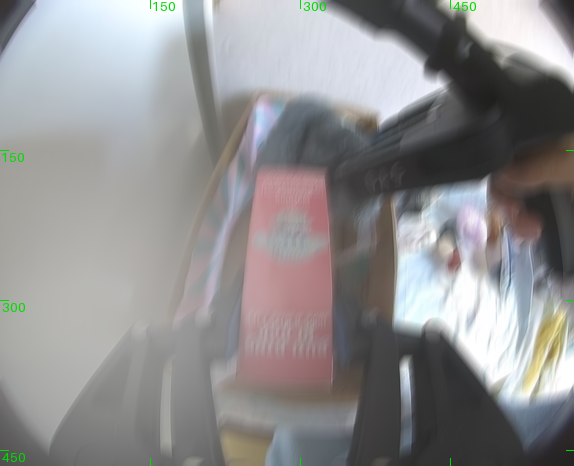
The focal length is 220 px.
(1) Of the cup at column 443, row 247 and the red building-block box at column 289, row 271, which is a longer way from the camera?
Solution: the cup
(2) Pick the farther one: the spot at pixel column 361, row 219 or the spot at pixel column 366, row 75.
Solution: the spot at pixel column 366, row 75
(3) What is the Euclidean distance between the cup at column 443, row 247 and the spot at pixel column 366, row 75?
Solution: 28.4 cm
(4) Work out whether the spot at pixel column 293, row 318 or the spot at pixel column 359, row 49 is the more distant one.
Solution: the spot at pixel column 359, row 49
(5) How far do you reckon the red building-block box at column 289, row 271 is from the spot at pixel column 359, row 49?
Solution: 26.4 cm
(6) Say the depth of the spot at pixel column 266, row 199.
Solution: 11.4 cm
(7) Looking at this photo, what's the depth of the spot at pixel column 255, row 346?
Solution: 8.4 cm
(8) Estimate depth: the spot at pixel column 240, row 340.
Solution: 8.4 cm
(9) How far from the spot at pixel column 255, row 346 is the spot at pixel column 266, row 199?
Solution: 7.2 cm
